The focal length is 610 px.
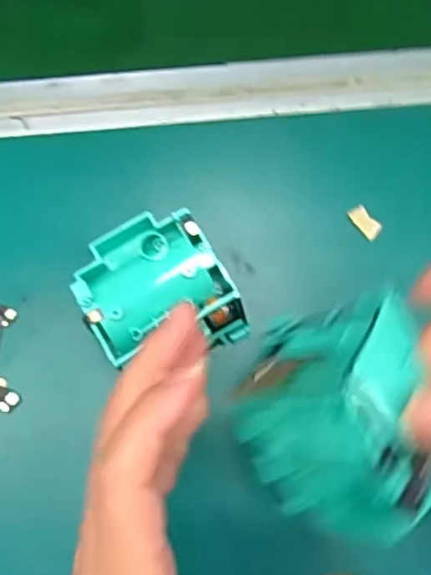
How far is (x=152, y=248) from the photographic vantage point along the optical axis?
0.321 meters

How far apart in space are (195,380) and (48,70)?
309mm

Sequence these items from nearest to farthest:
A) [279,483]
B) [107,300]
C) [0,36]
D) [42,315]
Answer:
[279,483]
[107,300]
[42,315]
[0,36]

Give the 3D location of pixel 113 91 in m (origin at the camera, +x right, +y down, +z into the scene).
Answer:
(-0.064, -0.122, 0.375)

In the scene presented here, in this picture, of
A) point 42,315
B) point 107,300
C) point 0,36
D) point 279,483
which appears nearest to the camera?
point 279,483

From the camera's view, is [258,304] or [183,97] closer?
[183,97]

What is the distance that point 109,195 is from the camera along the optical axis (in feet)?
1.355

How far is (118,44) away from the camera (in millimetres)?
419

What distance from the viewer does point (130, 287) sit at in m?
0.315

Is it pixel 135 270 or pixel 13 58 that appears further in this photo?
pixel 13 58

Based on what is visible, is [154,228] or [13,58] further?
[13,58]

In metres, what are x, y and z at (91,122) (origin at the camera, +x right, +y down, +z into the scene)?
(-0.077, -0.103, 0.374)

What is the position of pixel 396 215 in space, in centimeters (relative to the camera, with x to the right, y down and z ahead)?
(11.3, -4.5, 38.2)

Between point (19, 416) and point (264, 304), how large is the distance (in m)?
0.169

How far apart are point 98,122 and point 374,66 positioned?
0.575 feet

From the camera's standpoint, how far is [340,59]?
0.377m

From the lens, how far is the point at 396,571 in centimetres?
39.7

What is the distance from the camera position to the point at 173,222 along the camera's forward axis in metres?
0.320

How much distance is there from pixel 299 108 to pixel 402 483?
24.5 centimetres

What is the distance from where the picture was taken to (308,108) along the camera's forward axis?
373 mm

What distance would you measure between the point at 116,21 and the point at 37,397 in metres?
0.257

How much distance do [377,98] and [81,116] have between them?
18.3 centimetres

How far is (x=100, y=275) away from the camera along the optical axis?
1.043ft
